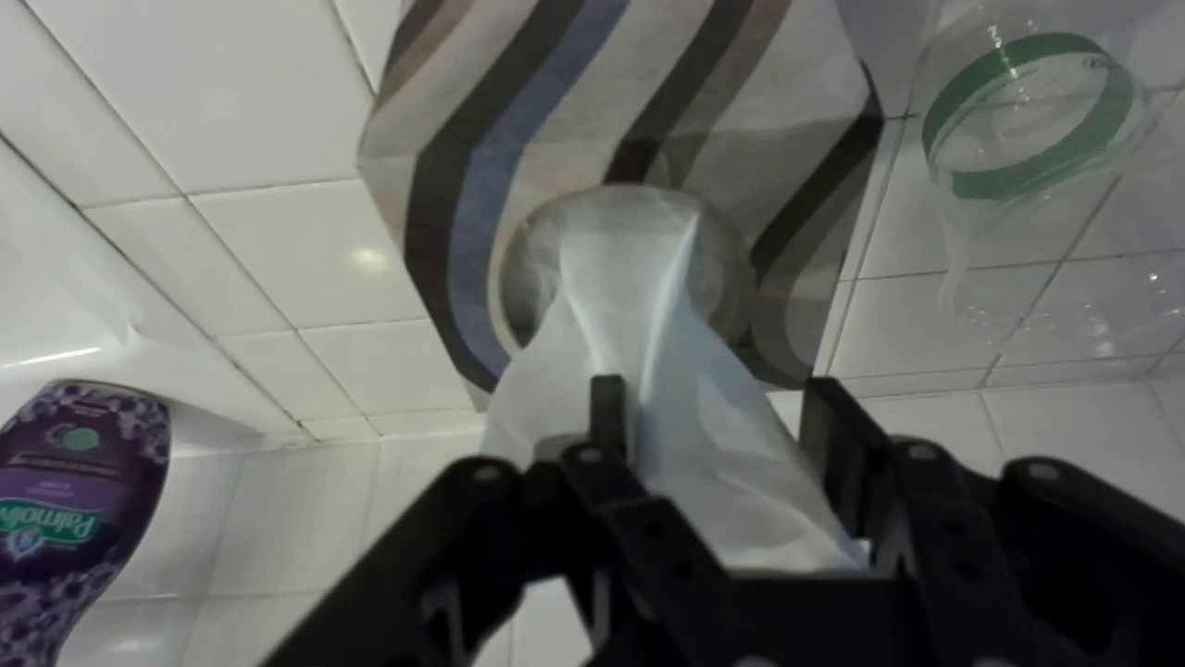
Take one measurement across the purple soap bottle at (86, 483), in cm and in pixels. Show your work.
Real size ≈ 14.4 cm
Endpoints: (86, 381), (86, 611)
Size in pixels = 611 - 381 = 230 px
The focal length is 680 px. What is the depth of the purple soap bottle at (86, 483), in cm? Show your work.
Distance = focal length · real size / size in pixels = 680 · 14.4 / 230 = 42.6 cm
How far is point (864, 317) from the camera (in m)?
0.401
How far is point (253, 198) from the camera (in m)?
0.327
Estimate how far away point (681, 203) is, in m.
0.157
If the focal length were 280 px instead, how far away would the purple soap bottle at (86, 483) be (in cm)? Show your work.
Distance = focal length · real size / size in pixels = 280 · 14.4 / 230 = 17.5 cm
